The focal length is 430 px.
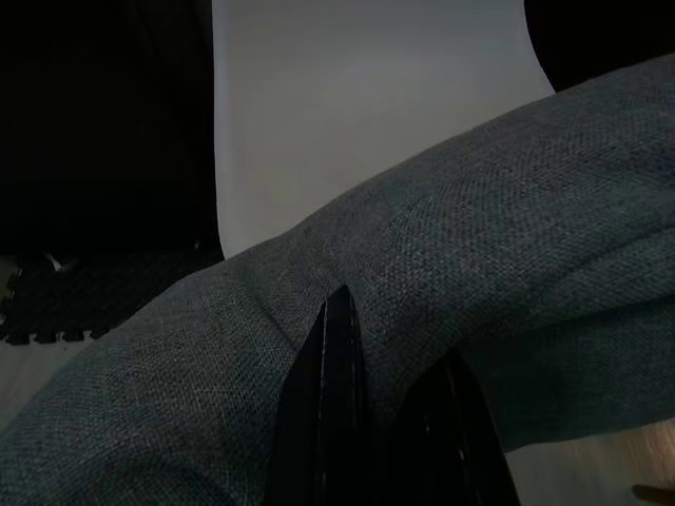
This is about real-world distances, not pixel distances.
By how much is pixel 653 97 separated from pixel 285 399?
0.321 ft

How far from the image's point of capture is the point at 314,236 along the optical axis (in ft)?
0.432

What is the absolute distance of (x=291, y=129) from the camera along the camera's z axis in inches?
21.20

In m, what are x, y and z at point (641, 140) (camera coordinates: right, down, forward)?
(0.057, -0.021, 0.081)

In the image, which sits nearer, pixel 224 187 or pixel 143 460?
pixel 143 460

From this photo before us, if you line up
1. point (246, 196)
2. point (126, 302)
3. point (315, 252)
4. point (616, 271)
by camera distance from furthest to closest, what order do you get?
point (126, 302) > point (246, 196) > point (315, 252) > point (616, 271)

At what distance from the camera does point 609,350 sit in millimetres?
99

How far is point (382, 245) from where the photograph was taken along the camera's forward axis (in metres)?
0.086

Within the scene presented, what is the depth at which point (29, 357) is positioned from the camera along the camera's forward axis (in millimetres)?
855

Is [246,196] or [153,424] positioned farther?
[246,196]

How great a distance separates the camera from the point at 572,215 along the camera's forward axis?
2.87 inches

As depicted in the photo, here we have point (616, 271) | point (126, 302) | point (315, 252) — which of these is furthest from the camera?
point (126, 302)

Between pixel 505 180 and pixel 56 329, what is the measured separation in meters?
1.008

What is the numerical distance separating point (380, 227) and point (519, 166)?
0.030 metres

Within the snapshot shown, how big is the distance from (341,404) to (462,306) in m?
0.026

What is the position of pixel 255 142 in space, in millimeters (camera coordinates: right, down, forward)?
(-103, -133, 527)

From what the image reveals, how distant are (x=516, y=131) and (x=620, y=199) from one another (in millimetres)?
33

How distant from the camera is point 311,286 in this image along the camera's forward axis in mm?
113

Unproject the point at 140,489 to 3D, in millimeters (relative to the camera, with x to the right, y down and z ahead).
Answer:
(-36, 43, 78)

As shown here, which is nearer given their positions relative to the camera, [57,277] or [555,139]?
[555,139]

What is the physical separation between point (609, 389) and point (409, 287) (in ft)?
0.230

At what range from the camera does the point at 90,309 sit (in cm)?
88.2

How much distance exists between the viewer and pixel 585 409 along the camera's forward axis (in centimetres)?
11.2
